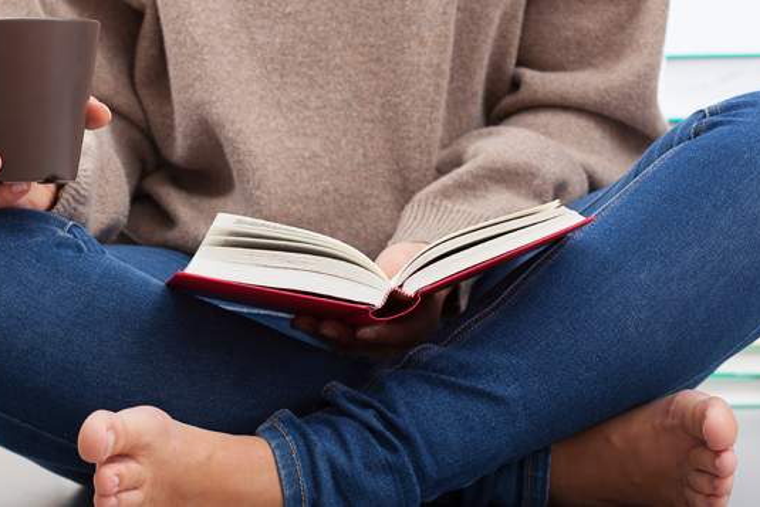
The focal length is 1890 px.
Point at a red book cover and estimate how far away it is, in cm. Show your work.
Position in the image: (341, 307)
Endpoints: (171, 286), (588, 222)
Apparent span = sqrt((588 - 171)^2 + (286 - 222)^2) = 422 px
Actual span ≈ 26.1 cm
Distance from the camera = focal length * actual span / apparent span = 1890 * 26.1 / 422 = 116.9 cm
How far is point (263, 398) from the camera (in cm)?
128.7
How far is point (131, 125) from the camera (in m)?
1.559
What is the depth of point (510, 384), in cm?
122.4
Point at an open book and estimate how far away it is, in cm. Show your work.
Position in the image: (347, 269)
Endpoints: (168, 283), (588, 220)
Apparent span = sqrt((588 - 168)^2 + (283 - 220)^2) = 425 px
Actual span ≈ 25.9 cm
Distance from the camera = focal length * actual span / apparent span = 1890 * 25.9 / 425 = 115.2 cm
